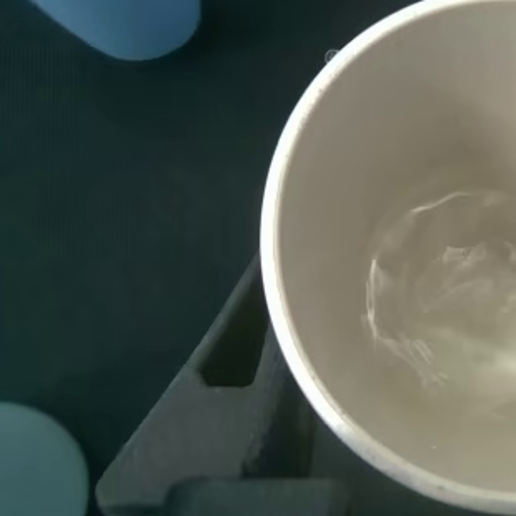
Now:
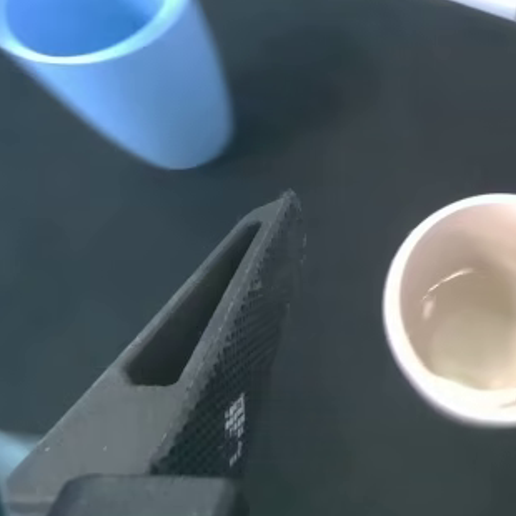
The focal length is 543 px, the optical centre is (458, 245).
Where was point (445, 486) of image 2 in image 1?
hidden
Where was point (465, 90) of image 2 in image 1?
out of view
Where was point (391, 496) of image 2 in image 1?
[368, 486]
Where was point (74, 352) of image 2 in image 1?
out of view
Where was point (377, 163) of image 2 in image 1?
hidden
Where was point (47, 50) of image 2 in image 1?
out of view
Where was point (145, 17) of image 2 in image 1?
out of view
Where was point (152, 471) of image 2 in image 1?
on the gripper
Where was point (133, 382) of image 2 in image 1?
on the gripper
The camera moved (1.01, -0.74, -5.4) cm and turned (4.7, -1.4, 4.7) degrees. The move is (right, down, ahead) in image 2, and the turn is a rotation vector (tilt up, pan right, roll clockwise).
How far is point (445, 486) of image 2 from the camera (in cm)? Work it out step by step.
In image 1: hidden, so can't triangulate
Depth by eye ≈ 25.1 cm
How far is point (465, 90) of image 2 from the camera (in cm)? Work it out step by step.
In image 1: out of view, so can't triangulate
Depth by eye ≈ 34.6 cm
